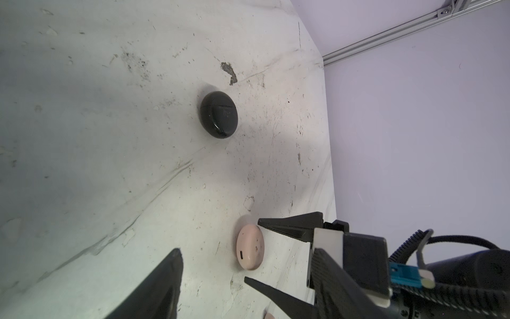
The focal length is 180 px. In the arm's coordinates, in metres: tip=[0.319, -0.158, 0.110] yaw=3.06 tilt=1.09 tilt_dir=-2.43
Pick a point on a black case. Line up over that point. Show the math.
Black case: pixel (219, 114)
Spot straight below the gripper: (160, 236)
Offset right in the picture: about 0.038 m
Offset up in the picture: about 0.110 m
Picture right, in the arm's axes = (cos(yaw), sin(yaw)) = (cos(3.06), sin(3.06)) = (-0.997, 0.082)
Picture up, in the arm's axes = (-sin(yaw), cos(yaw)) = (-0.082, -0.997)
Move = offset right * picture right + offset up * picture up = 0.038 * (-0.997, 0.082) + 0.110 * (-0.082, -0.997) = (-0.047, -0.107) m
New position = tip + move = (0.319, -0.158) + (-0.047, -0.107) = (0.272, -0.265) m
Length of the move = sqrt((-0.047)^2 + (-0.107)^2) = 0.117 m
Lined up before the move (within 0.02 m)? 0.117 >= 0.02, so no
